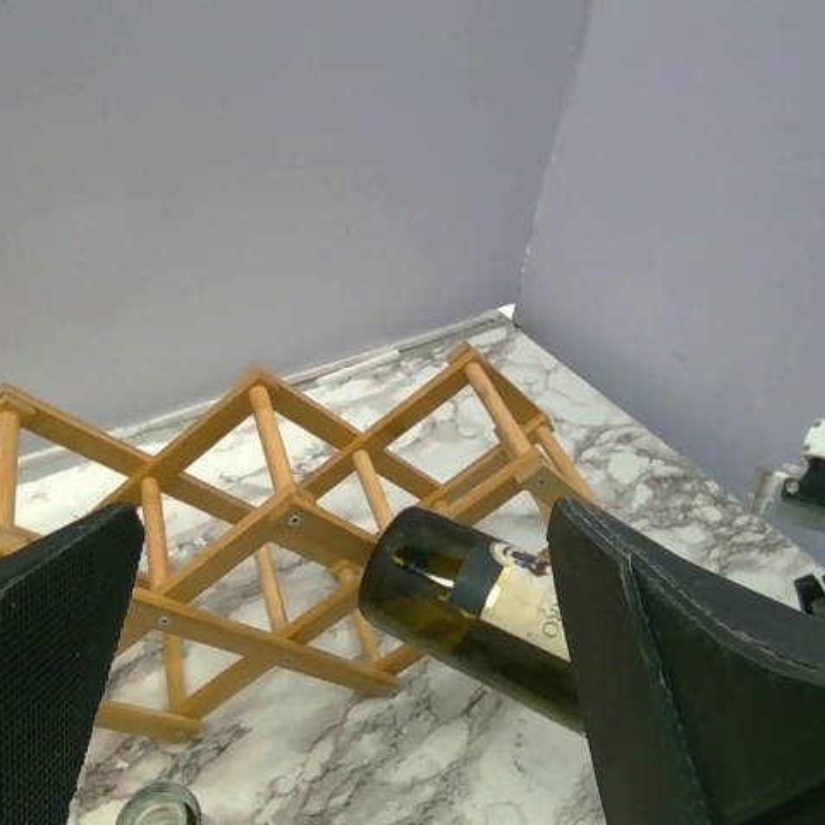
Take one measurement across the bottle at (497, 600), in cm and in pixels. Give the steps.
True size ≈ 7.0 cm
Opposite edges: (461, 671), (524, 550)
Size in the image = √((524 − 461)² + (671 − 550)²) = 136 px
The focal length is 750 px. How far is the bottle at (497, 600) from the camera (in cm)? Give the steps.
Distance from the camera = focal length × true size ÷ size in the image = 750 × 7.0 ÷ 136 = 38.6 cm
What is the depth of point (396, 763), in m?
0.541
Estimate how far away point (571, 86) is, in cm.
85.8
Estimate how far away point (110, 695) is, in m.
0.557
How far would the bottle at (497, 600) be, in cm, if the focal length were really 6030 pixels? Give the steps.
Distance from the camera = focal length × true size ÷ size in the image = 6030 × 7.0 ÷ 136 = 310.4 cm
